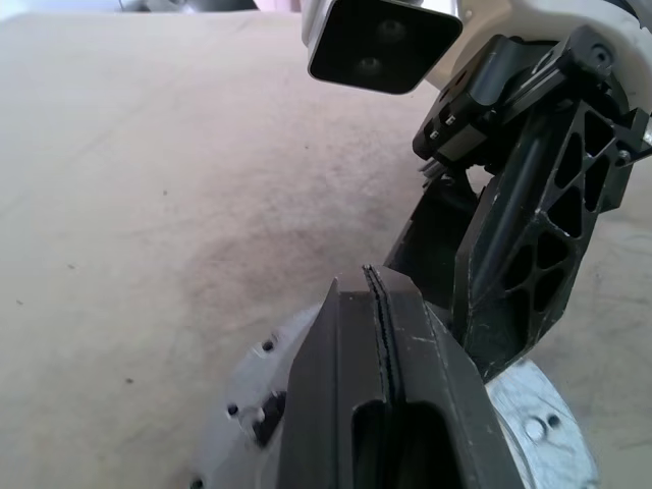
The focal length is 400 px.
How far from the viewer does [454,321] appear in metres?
0.094

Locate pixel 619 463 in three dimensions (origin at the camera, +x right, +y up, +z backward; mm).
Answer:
(94, -68, -123)

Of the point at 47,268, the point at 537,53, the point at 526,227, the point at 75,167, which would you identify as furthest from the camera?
the point at 75,167

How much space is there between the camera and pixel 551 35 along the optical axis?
11.2cm

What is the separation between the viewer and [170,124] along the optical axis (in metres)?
0.291

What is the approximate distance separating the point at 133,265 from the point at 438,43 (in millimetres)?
163

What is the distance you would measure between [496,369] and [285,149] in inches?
8.10

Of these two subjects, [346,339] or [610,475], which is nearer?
[346,339]

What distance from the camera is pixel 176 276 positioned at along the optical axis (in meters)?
0.186

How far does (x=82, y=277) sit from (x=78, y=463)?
0.088 meters

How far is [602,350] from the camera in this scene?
0.493 ft

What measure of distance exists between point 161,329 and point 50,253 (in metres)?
0.085

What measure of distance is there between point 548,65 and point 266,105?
24.2cm

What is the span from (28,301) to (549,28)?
0.748 feet

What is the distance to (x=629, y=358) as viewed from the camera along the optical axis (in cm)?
14.8

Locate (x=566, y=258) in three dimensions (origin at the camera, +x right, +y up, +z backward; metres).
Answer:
(0.056, -0.002, -0.090)

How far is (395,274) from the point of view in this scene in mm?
89

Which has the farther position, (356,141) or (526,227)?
(356,141)

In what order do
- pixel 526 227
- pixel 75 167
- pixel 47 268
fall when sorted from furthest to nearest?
pixel 75 167 > pixel 47 268 > pixel 526 227

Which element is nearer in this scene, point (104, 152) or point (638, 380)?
point (638, 380)

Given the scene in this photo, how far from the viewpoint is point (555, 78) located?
0.096 metres

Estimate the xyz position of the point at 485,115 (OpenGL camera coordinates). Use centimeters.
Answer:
(4.6, 3.8, -11.1)

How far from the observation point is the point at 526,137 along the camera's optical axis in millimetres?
102
